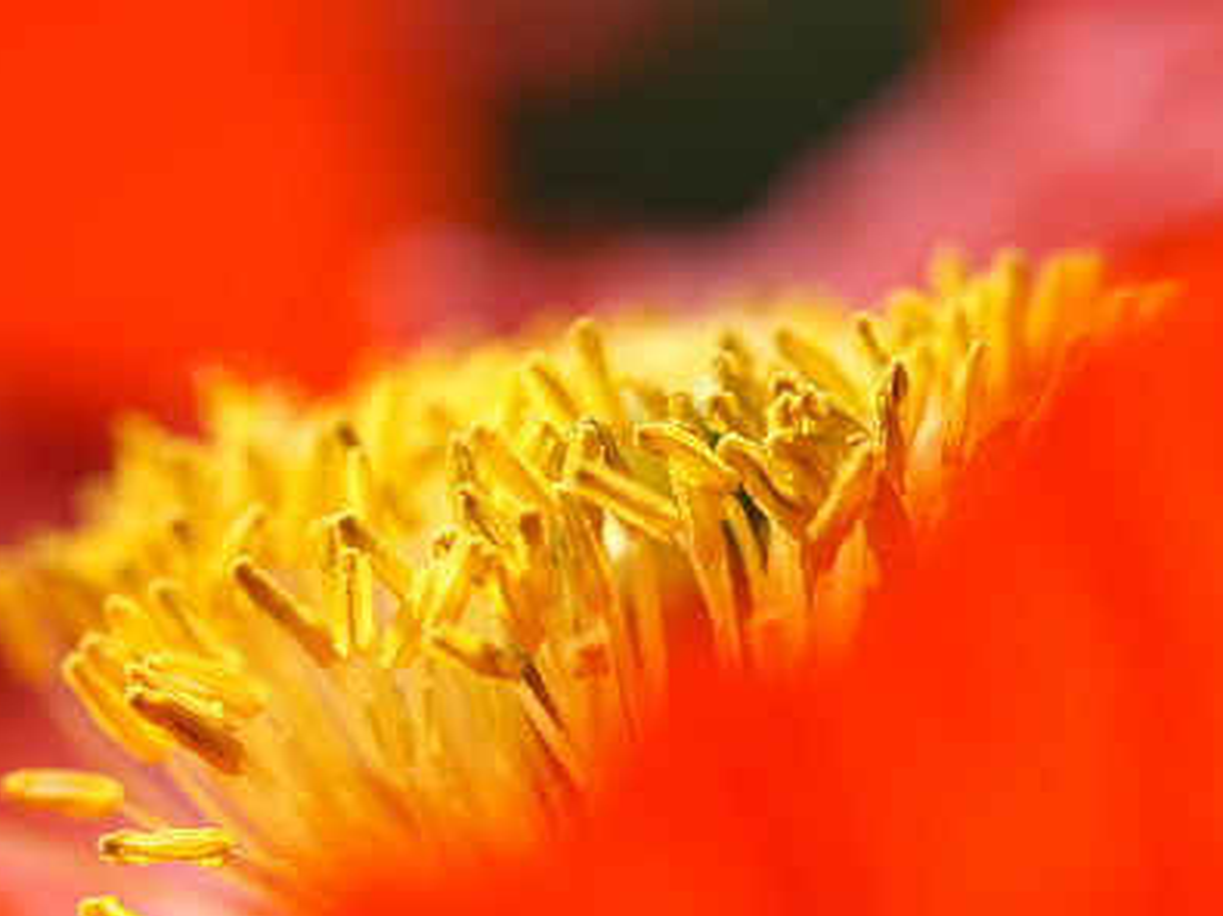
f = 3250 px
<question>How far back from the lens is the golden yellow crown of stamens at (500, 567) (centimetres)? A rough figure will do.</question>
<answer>6 cm.</answer>
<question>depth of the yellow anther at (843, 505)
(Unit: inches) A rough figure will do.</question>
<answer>2 in.</answer>
